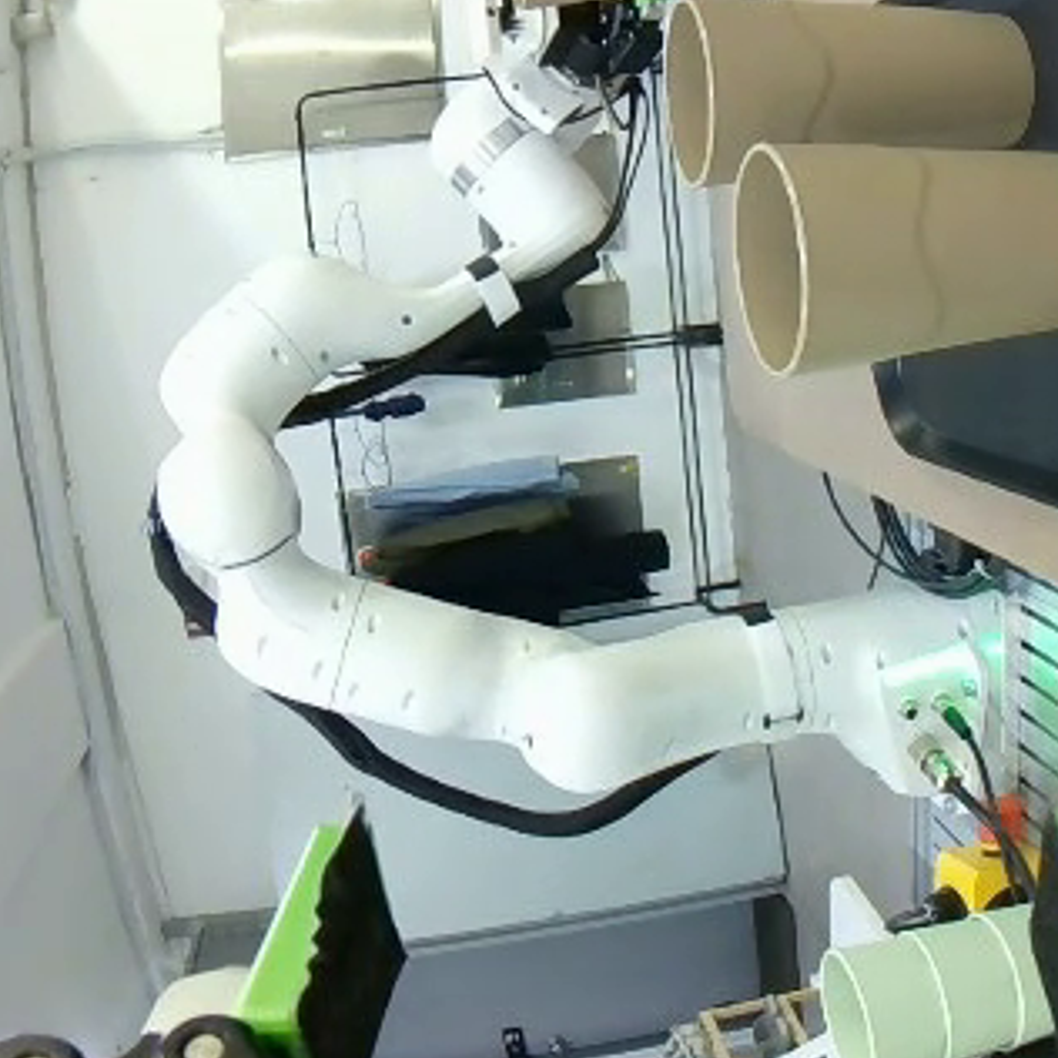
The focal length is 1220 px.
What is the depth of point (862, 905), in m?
1.24
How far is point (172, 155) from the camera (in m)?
3.98
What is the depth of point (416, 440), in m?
4.13
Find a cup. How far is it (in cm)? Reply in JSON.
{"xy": [875, 252], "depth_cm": 40.2}
